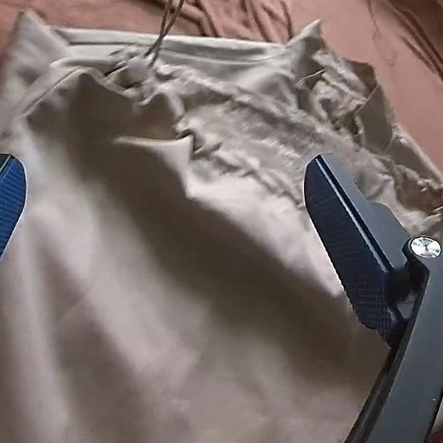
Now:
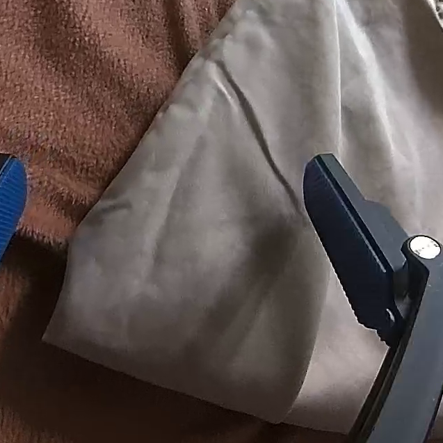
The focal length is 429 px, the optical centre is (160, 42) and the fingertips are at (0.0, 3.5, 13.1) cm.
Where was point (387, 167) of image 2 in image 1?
[124, 375]
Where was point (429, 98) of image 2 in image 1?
[175, 273]
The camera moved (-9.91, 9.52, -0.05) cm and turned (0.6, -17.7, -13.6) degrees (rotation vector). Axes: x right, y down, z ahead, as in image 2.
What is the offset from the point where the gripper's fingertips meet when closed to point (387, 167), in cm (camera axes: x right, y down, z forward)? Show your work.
In image 1: (124, 375)
Lens distortion: too large to triangulate
Depth ≈ 15.9 cm
Right of the camera ≈ 9.7 cm
Down from the camera ≈ 5.3 cm
From the fingertips = (right, down, depth) - fingertips = (9.7, 5.3, 15.9) - (0.0, 3.5, 13.1) = (9.7, 1.8, 2.8) cm
Would closing now pinch that exact spot? no
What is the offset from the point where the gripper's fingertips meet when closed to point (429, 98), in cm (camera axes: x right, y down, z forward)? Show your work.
In image 1: (175, 273)
Lens distortion: large, but it mostly cancels out here
Corrected for the turn = (175, 273) rotated by (-0.6, 17.7, 13.6) degrees = (253, 301)
Disparity in y = 301 - 98 = 203 px
Pixels from centre = 301 - 42 = 259 px
Depth = (focal length · move down - pixels from centre · move ahead) / disparity = (429 · 9.52 - 259 · (-0.05)) / 203 = (4084.08 - (-12.95)) / 203 = 4097.03 / 203 = 20.2 cm
Right of the camera ≈ 14.9 cm
Down from the camera ≈ 3.1 cm
From the fingertips = (right, down, depth) - fingertips = (14.9, 3.1, 20.2) - (0.0, 3.5, 13.1) = (14.9, -0.4, 7.1) cm
Would closing now pinch that exact spot? no
